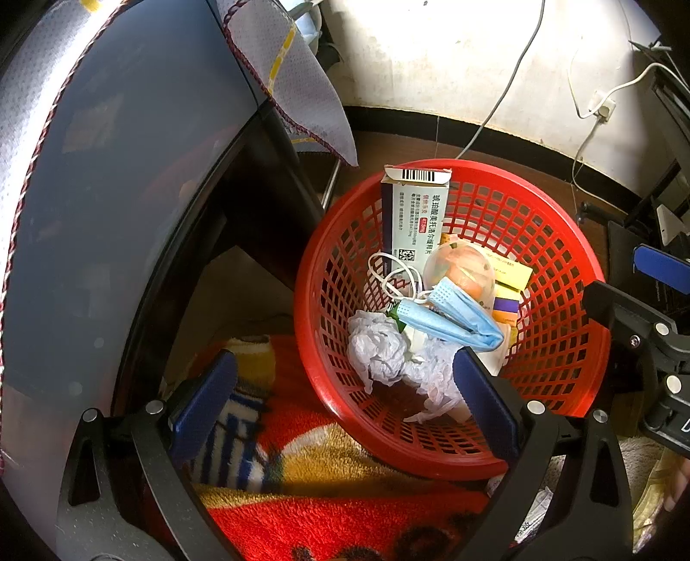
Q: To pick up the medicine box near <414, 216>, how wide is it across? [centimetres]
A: 4.4 centimetres
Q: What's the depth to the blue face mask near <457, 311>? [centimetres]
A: 16.8 centimetres
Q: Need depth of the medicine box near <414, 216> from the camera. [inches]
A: 7.2 inches
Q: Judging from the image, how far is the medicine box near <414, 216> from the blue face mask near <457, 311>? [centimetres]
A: 7.3 centimetres
